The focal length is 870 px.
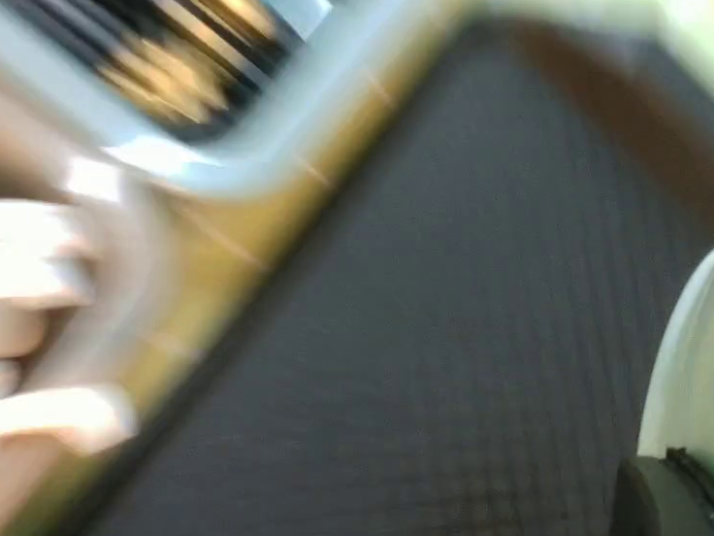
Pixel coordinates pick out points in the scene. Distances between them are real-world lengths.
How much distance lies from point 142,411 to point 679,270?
9.97 inches

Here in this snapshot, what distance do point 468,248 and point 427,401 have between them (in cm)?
7.1

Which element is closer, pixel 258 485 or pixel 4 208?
pixel 4 208

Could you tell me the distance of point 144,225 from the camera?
262 millimetres

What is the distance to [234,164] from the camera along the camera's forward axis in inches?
10.79

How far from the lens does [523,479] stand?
369mm

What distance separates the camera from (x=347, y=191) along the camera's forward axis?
1.232 ft

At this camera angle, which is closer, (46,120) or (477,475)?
(46,120)

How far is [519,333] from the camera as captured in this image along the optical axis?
384mm

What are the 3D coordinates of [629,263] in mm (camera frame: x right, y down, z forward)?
(127, -2, 407)

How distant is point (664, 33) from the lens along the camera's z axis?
416 millimetres

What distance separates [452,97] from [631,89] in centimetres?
8.3

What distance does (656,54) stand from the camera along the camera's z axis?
0.409 metres

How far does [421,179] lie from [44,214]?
178 millimetres

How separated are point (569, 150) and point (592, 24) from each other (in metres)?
0.059

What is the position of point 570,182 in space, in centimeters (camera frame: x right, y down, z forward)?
(9.9, -4.0, 40.8)

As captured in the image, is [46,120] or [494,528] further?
[494,528]

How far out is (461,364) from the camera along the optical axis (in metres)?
0.373

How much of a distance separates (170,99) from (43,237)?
66mm

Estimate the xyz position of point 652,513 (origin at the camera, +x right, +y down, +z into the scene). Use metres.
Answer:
(0.034, 0.028, 0.100)

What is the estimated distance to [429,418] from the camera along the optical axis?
0.364 meters
